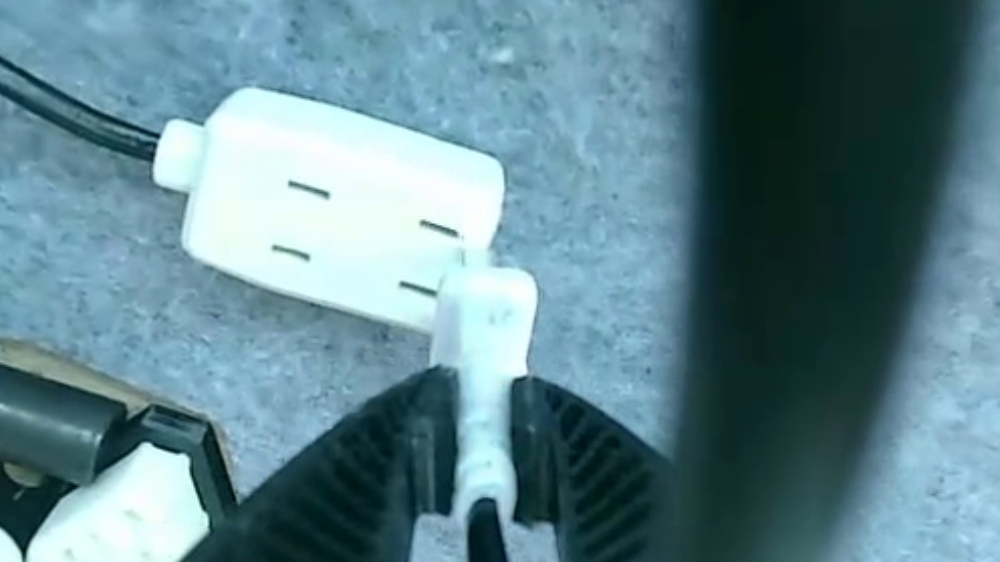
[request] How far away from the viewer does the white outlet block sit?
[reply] 0.149 m.
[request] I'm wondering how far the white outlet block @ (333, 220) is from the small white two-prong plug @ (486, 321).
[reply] 0.032 m.
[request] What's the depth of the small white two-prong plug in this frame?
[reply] 0.138 m.
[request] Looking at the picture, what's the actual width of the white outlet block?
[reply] 0.033 m.
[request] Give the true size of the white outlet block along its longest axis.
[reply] 0.057 m.
